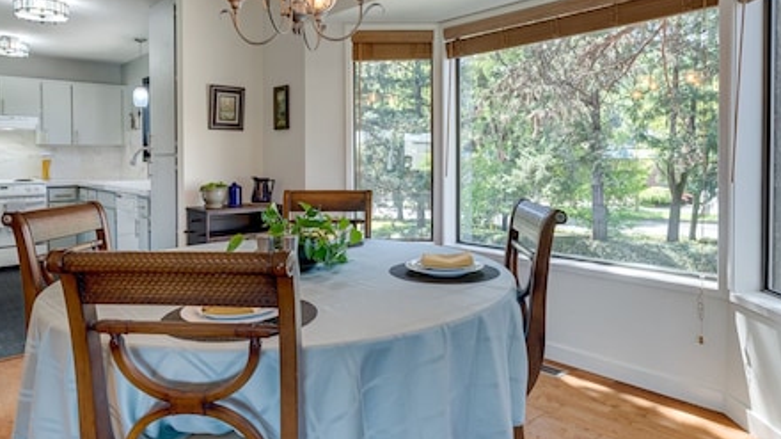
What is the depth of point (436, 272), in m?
1.670
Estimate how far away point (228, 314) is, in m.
1.188
